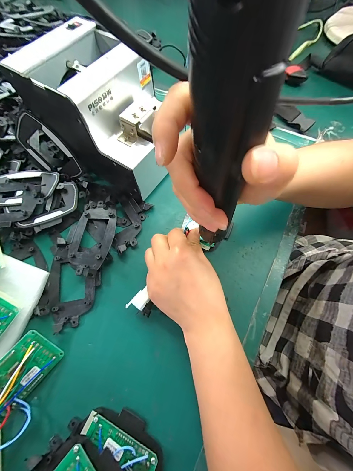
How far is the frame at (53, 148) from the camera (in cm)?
30.0
